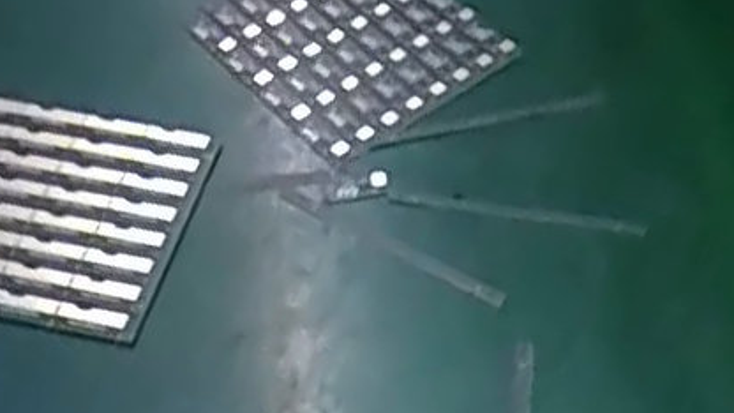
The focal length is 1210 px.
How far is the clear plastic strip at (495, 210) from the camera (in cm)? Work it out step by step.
Endpoints: (381, 196), (647, 229)
Actual size ~ 10.0 cm
Size in pixels = sqrt((647 - 381)**2 + (229 - 196)**2) = 268 px
Distance from the camera = focal length * actual size / size in pixels = 1210 * 10.0 / 268 = 45.1 cm
